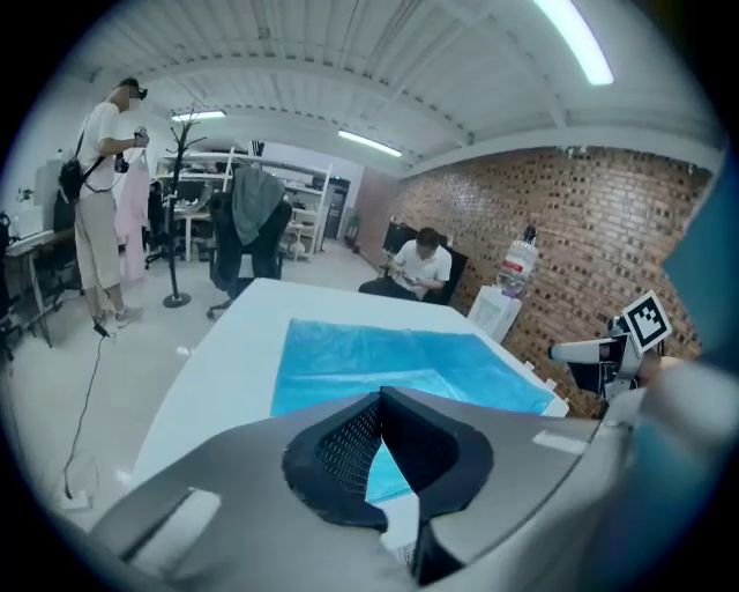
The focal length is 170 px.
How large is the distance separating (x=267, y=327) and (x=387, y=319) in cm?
30.5

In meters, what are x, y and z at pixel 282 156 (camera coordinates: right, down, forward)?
(-2.895, -4.521, 4.286)

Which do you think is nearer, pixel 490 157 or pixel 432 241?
pixel 432 241

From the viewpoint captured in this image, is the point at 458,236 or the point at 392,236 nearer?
the point at 458,236

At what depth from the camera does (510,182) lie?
1.371m

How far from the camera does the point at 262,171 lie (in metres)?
0.748

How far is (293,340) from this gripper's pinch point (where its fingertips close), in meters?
0.247

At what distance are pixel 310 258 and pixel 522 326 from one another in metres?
3.567

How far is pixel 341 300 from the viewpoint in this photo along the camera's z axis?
0.520m

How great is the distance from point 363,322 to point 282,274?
8.060ft

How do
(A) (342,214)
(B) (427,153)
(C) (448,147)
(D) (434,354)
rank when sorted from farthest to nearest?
(A) (342,214) > (B) (427,153) > (C) (448,147) > (D) (434,354)

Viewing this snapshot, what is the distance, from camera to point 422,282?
1392 millimetres

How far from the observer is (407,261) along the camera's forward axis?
148.3 cm

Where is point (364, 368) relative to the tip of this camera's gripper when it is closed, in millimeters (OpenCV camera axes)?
(-23, 69, 183)

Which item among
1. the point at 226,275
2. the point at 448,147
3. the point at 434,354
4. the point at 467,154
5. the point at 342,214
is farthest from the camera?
the point at 342,214

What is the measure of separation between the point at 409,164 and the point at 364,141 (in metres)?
1.537

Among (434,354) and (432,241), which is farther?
(432,241)

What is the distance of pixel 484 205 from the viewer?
1.715 m

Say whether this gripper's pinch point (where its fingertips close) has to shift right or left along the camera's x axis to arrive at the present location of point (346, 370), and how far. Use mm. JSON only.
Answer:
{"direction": "left", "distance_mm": 51}

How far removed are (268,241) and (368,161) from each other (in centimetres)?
359.5

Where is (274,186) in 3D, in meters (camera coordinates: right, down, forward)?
(-0.568, -0.642, 0.824)

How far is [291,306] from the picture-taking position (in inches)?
15.85

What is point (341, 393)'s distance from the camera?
0.758ft

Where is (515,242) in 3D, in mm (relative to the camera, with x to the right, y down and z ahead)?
(1157, -455, 1151)

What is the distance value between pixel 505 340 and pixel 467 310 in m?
0.563

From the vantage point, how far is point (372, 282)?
4.968 ft

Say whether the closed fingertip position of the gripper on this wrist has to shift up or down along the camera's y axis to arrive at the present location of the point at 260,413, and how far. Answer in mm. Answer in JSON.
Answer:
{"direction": "down", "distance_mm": 85}
